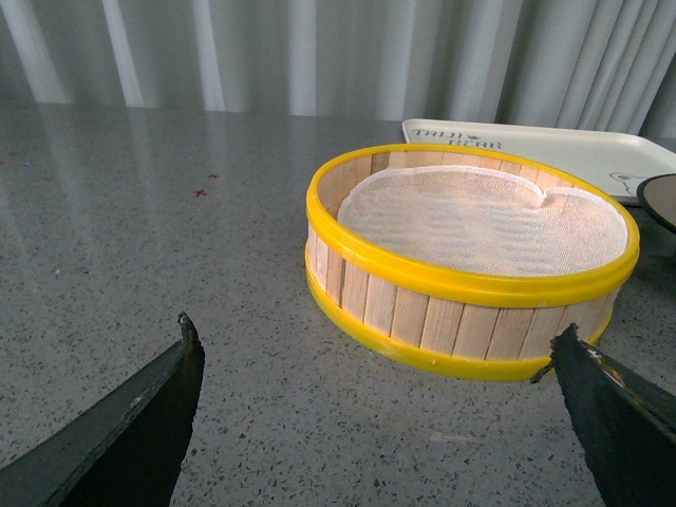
i need the depth for the spot at pixel (109, 223)
a: 56.7 cm b: 37.0 cm c: 24.1 cm
b: 37.0 cm
camera distance: the spot at pixel (585, 408) less than the spot at pixel (143, 238)?
a: Yes b: No
a: Yes
Is the spot at pixel (661, 323) more remote from the camera than the spot at pixel (239, 97)?
a: Yes b: No
b: No
Quick one: depth of the spot at pixel (509, 298)?
a: 20.3 cm b: 9.6 cm
a: 20.3 cm
How far does the spot at pixel (213, 417) lie from the point of view of this shot?
a: 37.4 cm b: 20.5 cm c: 68.2 cm
b: 20.5 cm
The spot at pixel (213, 417) from the spot at pixel (661, 323), distance?
a: 19.0 cm b: 12.2 cm c: 7.8 cm d: 29.7 cm
d: 29.7 cm
Give an estimate of the distance between the spot at pixel (585, 408) and the spot at pixel (239, 97).
a: 126.3 cm b: 73.3 cm
b: 73.3 cm
